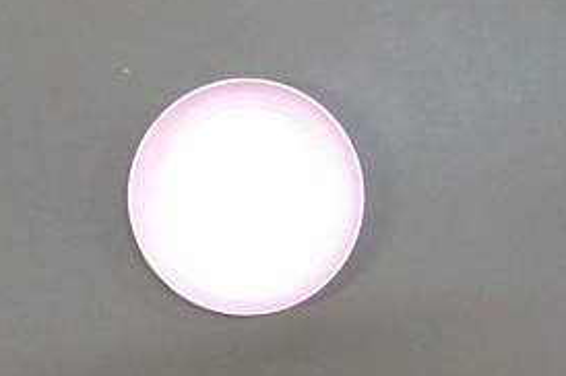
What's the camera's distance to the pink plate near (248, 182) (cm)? 67.9
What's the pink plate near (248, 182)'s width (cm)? 19.6
